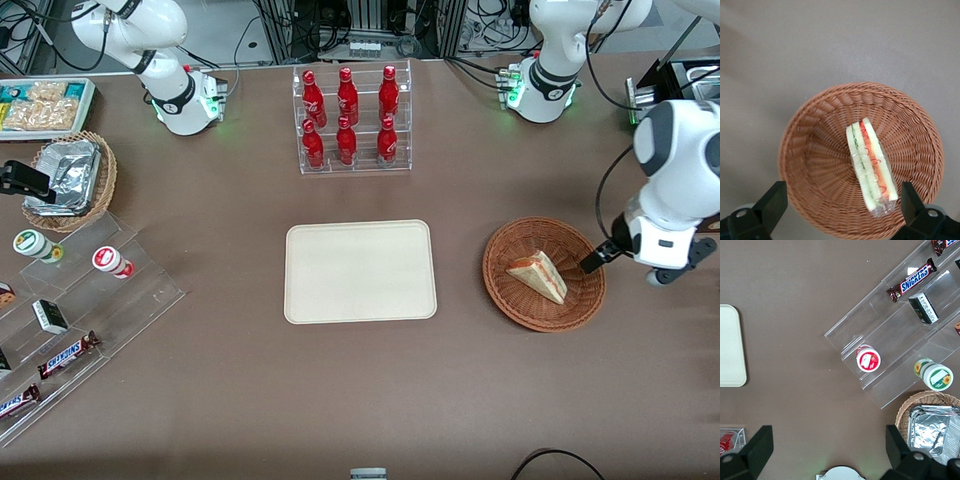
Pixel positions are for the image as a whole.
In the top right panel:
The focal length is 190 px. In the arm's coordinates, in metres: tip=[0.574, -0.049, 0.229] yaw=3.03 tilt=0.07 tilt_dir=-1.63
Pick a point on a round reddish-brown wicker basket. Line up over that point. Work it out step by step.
Round reddish-brown wicker basket: pixel (819, 164)
Where the gripper would land: (852, 144)
Offset right in the image ≈ -0.069 m
Offset up in the image ≈ -0.051 m
Image right, in the arm's axes = (cos(yaw), sin(yaw)) = (cos(3.03), sin(3.03)) = (-0.994, 0.111)
Image up, in the arm's axes = (-sin(yaw), cos(yaw)) = (-0.111, -0.994)
Move = offset right × image right + offset up × image up = -0.069 × (-0.994, 0.111) + (-0.051) × (-0.111, -0.994) = (0.074, 0.043) m
Target = tip + move = (0.574, -0.049) + (0.074, 0.043) = (0.648, -0.006) m
Length of the move = √(0.074² + 0.043²) = 0.086 m
Lined up already (within 0.02 m)? 0.086 ≥ 0.02, so no
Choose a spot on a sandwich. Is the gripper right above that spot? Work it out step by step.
Sandwich: pixel (871, 162)
Where the gripper would land: (852, 144)
Offset right in the image ≈ 0.031 m
Offset up in the image ≈ -0.024 m
Image right, in the arm's axes = (cos(yaw), sin(yaw)) = (cos(3.03), sin(3.03)) = (-0.994, 0.111)
Image up, in the arm's axes = (-sin(yaw), cos(yaw)) = (-0.111, -0.994)
Move = offset right × image right + offset up × image up = 0.031 × (-0.994, 0.111) + (-0.024) × (-0.111, -0.994) = (-0.028, 0.027) m
Target = tip + move = (0.574, -0.049) + (-0.028, 0.027) = (0.546, -0.022) m
Length of the move = √((-0.028)² + 0.027²) = 0.039 m
Lined up (within 0.02 m)? 0.039 ≥ 0.02, so no
